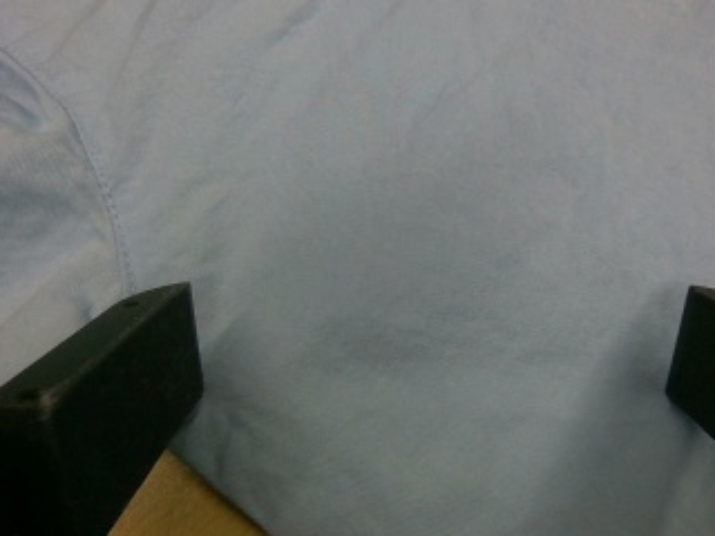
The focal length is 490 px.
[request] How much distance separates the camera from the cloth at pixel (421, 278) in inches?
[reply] 4.3 inches.
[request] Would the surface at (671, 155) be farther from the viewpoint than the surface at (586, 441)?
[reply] Yes.
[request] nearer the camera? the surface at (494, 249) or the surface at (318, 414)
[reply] The surface at (318, 414).
